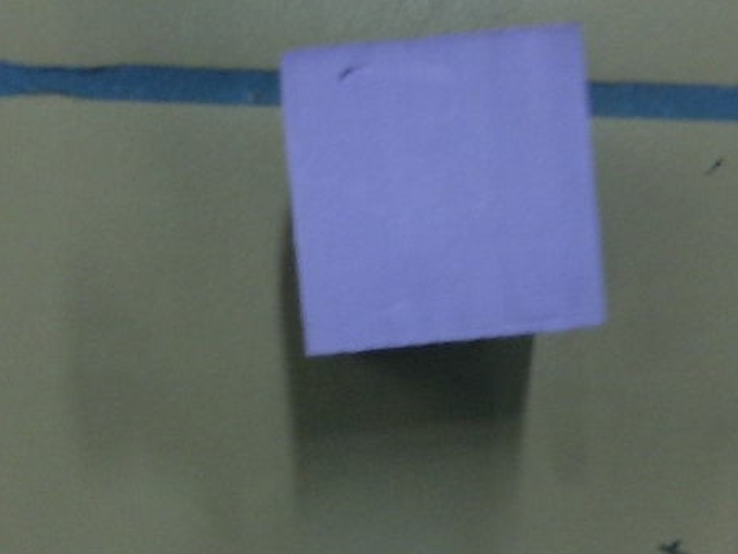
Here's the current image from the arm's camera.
Input: Before I do anything, I need to know how wide the purple block is. Tell me briefly.
Output: The span of the purple block from edge to edge is 6.3 centimetres.
